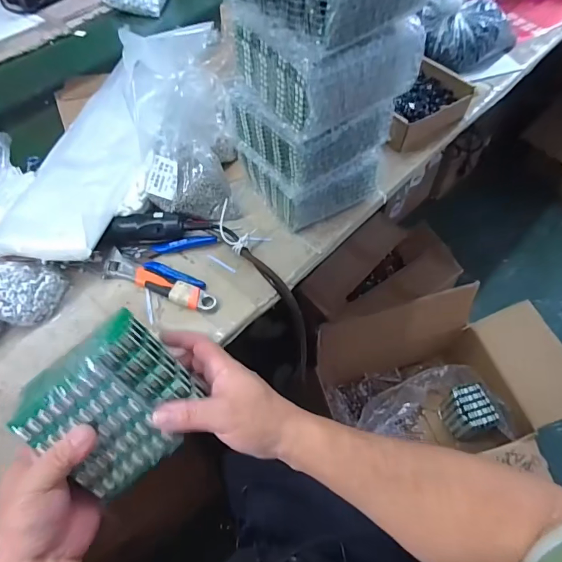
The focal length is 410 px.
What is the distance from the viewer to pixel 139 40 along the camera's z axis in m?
0.698

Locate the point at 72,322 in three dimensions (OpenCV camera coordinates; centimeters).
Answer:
(-26.9, 5.5, 51.2)

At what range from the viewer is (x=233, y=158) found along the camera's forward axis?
25.96 inches

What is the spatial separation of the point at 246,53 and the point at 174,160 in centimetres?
16.0

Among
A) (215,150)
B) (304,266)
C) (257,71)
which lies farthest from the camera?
(215,150)

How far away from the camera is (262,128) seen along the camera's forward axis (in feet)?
1.677

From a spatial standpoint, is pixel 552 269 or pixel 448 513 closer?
pixel 448 513

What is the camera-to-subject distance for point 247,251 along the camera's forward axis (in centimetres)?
55.7

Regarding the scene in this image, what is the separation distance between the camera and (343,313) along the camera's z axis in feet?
3.679

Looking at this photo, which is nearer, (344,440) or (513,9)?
(344,440)

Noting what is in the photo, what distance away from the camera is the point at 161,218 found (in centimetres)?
55.8

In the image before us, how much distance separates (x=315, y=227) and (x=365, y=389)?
702mm

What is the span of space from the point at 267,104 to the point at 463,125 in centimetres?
43.6

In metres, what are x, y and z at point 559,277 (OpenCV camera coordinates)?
(0.915, -0.005, 1.396)

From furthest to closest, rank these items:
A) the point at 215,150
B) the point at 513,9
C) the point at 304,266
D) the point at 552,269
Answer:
the point at 552,269 > the point at 513,9 > the point at 215,150 > the point at 304,266

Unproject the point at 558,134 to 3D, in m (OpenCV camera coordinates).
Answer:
(0.948, -0.494, 1.488)

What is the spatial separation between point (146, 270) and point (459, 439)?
0.954 metres

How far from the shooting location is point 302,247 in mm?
581

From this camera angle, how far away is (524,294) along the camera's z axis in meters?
1.372

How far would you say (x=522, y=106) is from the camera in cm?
146.9

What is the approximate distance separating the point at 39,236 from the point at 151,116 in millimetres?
210

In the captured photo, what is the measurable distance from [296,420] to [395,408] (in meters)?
0.838

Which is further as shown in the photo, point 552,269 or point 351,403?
point 552,269
